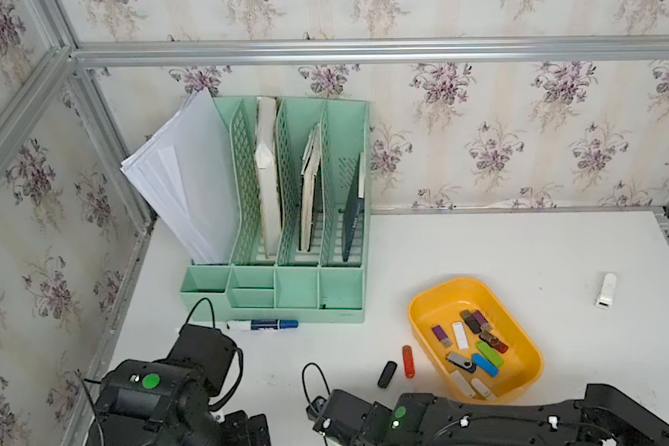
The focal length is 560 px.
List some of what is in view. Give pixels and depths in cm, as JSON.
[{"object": "green desk file organizer", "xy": [300, 236], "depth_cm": 112.6}, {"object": "white paper stack", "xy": [185, 170], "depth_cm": 97.2}]
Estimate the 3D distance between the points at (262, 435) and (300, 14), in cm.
69.4
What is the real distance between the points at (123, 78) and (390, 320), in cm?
66.0
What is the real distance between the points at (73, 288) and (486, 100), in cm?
84.4
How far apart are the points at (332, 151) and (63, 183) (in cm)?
48.9
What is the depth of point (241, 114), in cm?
105.1
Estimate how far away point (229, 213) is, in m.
1.094
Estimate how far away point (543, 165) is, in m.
1.199
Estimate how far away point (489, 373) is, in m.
0.976
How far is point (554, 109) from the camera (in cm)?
109.8
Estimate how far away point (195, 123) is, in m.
0.991
